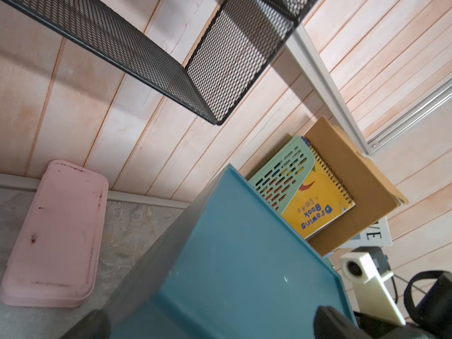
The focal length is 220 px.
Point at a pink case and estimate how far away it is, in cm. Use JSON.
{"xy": [49, 277], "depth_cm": 24.7}
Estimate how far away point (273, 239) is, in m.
0.201
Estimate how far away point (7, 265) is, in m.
0.234
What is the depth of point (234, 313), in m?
0.119
